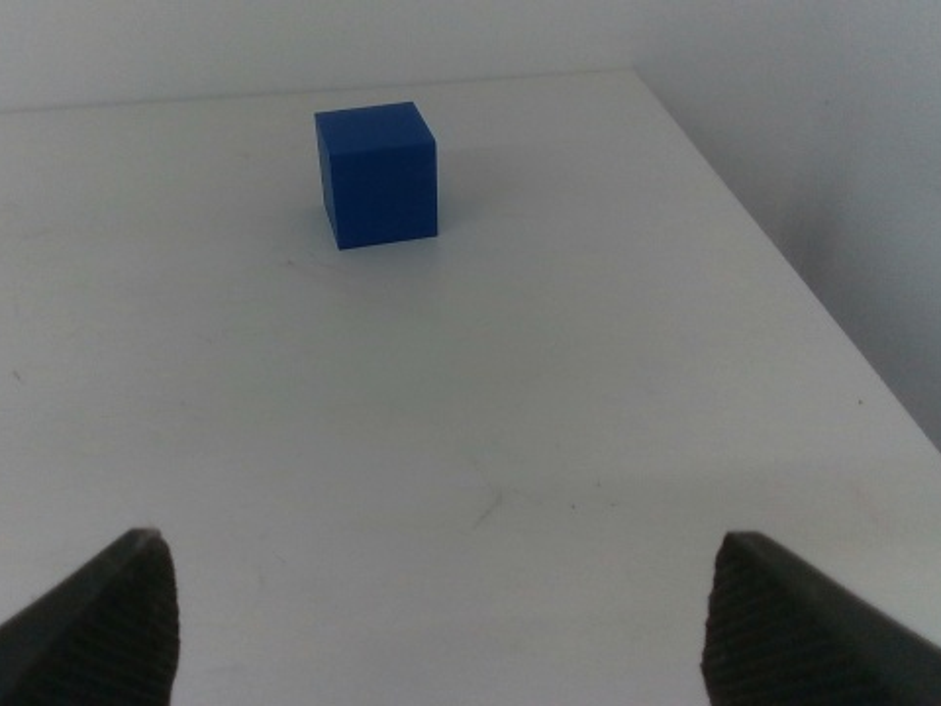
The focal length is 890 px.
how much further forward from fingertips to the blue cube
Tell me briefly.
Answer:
32.5cm along the approach axis.
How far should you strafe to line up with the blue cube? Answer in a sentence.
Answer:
It comes to 1.7cm left.
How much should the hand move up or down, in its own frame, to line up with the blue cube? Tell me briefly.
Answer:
Just 1.6cm up.
